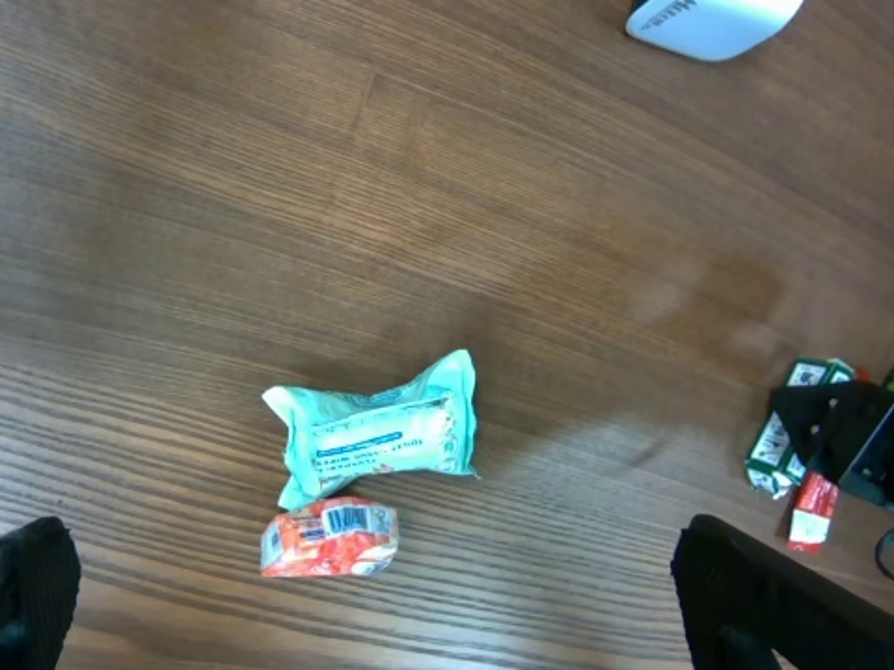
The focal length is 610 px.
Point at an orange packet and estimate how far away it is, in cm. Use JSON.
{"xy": [334, 538], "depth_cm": 33.0}
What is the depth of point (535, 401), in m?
0.408
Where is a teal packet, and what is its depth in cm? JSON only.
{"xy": [401, 428], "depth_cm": 33.6}
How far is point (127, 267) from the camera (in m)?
0.329
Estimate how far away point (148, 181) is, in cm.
32.7
